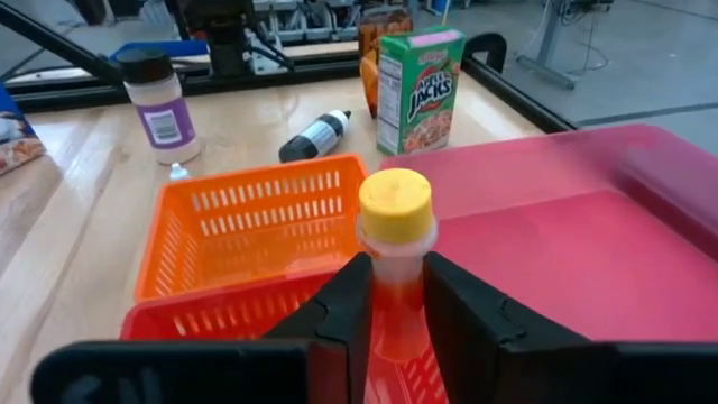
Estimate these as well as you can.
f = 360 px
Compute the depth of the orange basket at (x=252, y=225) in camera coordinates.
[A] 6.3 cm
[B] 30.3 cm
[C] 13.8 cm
[B] 30.3 cm
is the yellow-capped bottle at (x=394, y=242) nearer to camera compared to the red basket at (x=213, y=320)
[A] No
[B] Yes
[B] Yes
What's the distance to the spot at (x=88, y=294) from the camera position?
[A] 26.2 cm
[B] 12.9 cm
[A] 26.2 cm
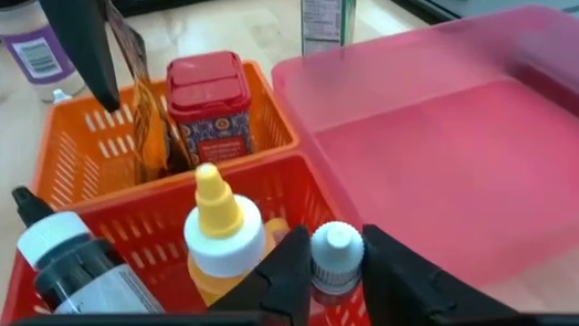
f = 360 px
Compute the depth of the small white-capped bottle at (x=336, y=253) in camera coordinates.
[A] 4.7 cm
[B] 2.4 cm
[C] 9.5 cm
[C] 9.5 cm
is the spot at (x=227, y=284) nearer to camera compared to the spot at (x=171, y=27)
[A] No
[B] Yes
[B] Yes
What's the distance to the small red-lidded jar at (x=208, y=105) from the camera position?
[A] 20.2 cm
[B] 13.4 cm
[A] 20.2 cm
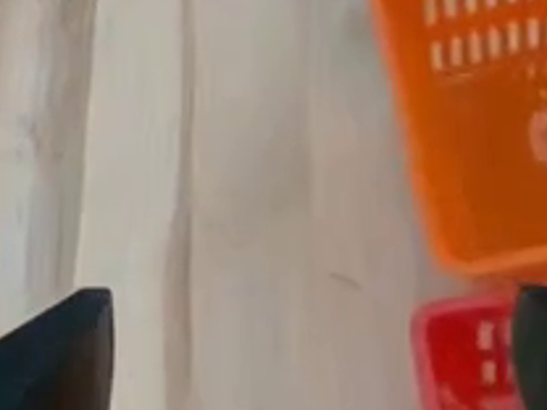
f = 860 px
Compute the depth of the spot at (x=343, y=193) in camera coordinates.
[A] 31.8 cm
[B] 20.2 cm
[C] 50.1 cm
[A] 31.8 cm
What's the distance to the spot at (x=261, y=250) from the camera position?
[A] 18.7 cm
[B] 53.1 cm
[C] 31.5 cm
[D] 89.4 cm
[C] 31.5 cm
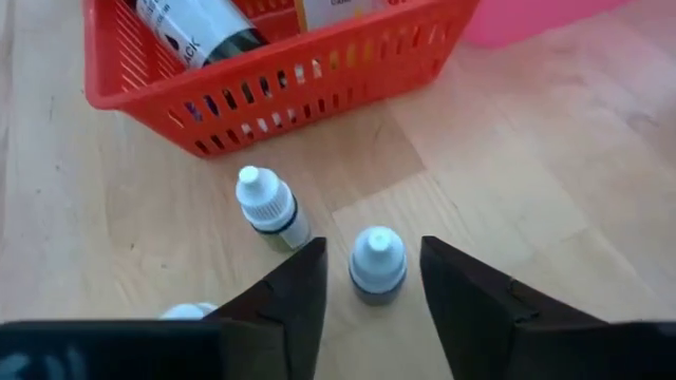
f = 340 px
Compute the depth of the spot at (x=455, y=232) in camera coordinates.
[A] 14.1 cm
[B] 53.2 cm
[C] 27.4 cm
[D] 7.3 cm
[A] 14.1 cm
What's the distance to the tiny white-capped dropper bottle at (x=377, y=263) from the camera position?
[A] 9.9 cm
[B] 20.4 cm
[A] 9.9 cm
